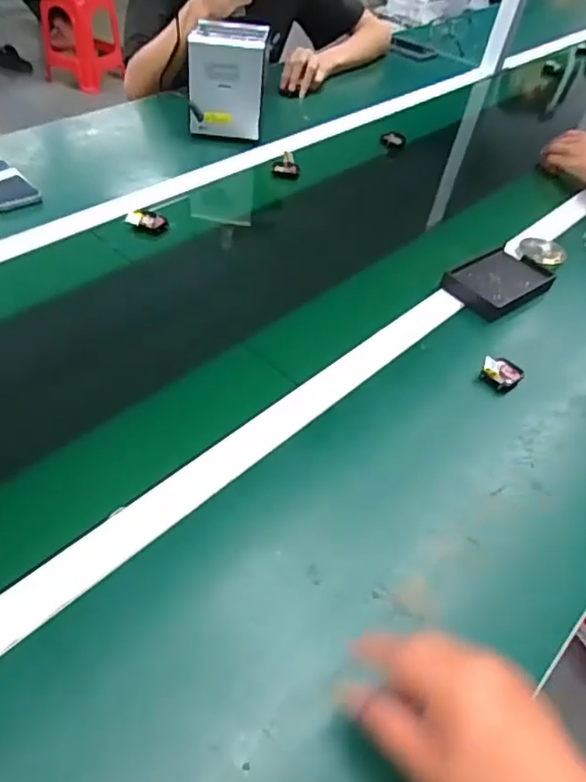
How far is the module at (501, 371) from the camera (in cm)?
63.9
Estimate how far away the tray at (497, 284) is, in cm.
75.2
